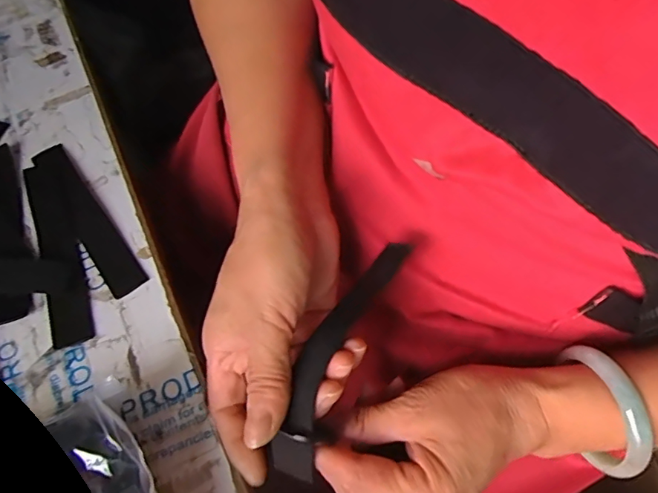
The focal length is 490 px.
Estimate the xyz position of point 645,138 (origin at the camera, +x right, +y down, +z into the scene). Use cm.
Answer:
(11.2, -3.8, 17.2)

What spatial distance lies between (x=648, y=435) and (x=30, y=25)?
550 mm

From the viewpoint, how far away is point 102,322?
308mm

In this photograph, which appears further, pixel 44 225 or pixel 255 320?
pixel 44 225

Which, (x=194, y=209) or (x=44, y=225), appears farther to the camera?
(x=194, y=209)

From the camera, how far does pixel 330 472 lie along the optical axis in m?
0.25

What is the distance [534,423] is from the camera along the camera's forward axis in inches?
9.95

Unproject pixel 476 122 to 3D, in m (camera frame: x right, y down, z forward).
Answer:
(0.067, -0.056, 0.220)

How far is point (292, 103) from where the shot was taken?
28.0cm

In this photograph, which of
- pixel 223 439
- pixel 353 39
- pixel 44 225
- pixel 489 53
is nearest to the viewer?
pixel 489 53

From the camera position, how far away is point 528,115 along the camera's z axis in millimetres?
202

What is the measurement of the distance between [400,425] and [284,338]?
3.04 inches

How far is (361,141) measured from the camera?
10.84 inches

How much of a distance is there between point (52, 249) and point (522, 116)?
30.2 centimetres

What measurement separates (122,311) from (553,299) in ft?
0.86

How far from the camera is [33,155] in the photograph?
1.209 feet

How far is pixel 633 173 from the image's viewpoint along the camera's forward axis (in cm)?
18.3

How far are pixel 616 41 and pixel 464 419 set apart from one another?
178 mm

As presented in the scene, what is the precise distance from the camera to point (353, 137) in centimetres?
27.8

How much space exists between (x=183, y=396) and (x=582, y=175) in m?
0.24

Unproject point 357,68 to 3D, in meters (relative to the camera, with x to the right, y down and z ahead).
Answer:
(0.014, -0.090, 0.246)

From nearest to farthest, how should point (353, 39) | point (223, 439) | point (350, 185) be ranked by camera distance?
point (353, 39), point (223, 439), point (350, 185)

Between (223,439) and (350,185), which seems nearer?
(223,439)
